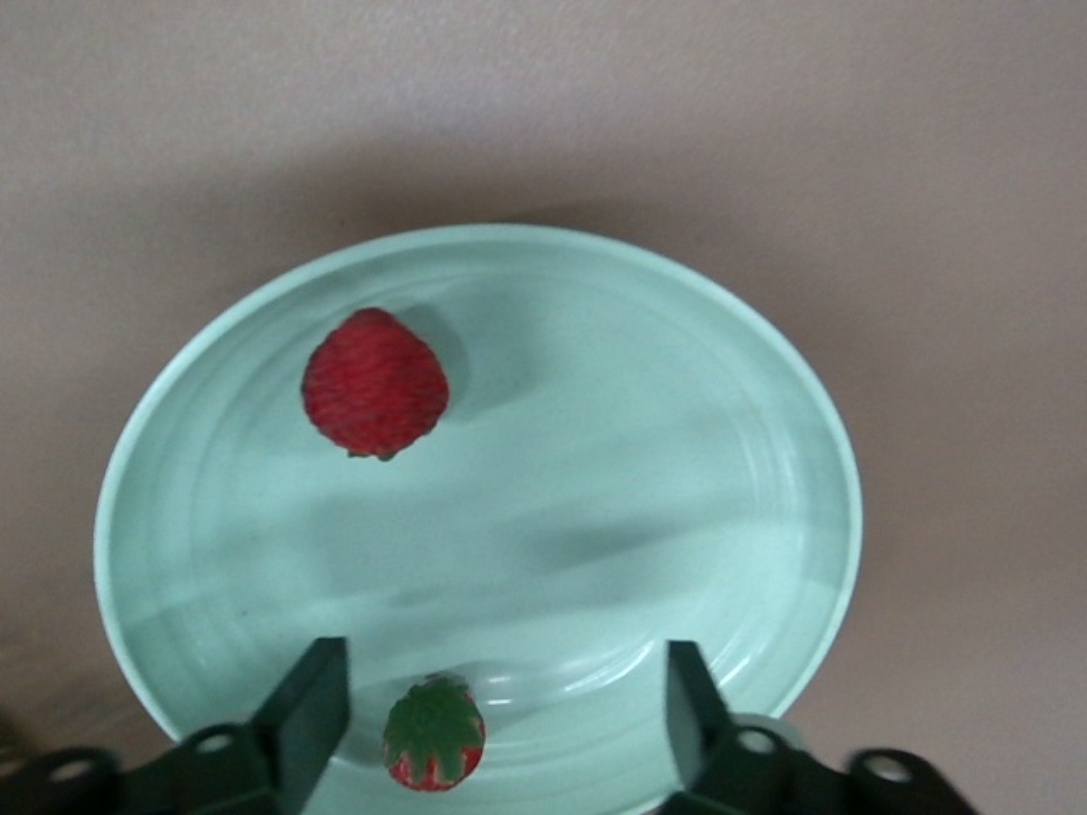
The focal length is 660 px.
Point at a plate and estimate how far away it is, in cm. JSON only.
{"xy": [714, 460], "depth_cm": 18.7}
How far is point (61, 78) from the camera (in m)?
0.138
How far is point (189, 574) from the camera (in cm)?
17.3
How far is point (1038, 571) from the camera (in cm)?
22.8
